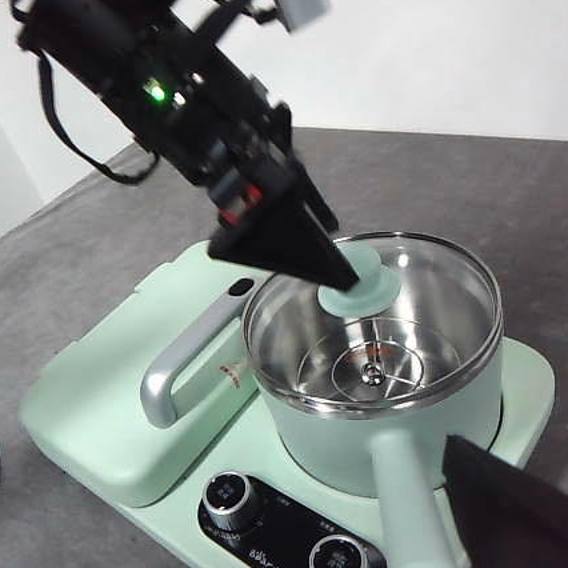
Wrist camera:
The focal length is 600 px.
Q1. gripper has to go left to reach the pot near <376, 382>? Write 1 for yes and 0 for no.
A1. 0

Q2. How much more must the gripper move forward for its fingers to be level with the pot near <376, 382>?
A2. Around 23.3 cm

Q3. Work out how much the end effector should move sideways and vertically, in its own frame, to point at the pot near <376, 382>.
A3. 9.8 cm to the right and 10.6 cm down

